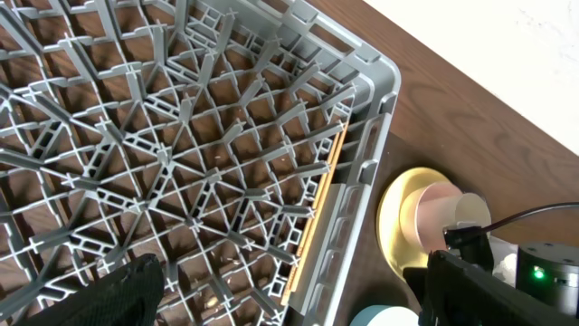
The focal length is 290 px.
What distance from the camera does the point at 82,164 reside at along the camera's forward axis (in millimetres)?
305

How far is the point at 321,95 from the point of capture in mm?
424

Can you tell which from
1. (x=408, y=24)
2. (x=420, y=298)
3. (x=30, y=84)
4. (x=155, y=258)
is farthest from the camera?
(x=408, y=24)

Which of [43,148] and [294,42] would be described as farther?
[294,42]

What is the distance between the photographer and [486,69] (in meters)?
0.58

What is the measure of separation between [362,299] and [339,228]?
0.15 meters

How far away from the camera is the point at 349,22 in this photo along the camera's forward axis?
48.5cm

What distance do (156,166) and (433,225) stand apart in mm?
368

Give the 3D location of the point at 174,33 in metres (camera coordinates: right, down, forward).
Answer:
(-0.144, -0.160, 0.356)

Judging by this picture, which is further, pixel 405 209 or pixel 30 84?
pixel 405 209

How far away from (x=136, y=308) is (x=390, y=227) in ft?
1.36

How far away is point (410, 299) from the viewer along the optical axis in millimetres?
457

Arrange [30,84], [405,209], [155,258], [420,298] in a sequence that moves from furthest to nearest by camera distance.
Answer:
[405,209]
[420,298]
[30,84]
[155,258]

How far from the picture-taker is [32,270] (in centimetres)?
28.2

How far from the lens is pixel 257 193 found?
359 mm

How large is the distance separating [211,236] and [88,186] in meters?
0.14

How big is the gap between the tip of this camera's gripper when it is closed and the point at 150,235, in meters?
0.28

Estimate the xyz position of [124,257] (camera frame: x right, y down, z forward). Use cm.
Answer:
(-17.9, 10.0, 31.2)

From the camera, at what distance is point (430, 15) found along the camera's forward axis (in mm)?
509

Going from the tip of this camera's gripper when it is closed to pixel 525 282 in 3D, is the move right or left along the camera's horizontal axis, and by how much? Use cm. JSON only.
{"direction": "right", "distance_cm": 20.4}

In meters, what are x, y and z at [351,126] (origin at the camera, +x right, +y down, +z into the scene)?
(0.085, -0.053, 0.418)

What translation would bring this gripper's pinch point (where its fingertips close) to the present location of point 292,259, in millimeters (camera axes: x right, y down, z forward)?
(2, 82, 261)

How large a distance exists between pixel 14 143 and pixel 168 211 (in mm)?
162

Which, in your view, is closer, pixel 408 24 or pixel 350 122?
pixel 350 122

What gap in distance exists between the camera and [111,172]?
320 mm

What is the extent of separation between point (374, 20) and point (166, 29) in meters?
0.34

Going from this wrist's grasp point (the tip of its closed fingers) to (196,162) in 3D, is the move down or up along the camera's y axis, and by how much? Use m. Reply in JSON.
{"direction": "up", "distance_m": 0.035}
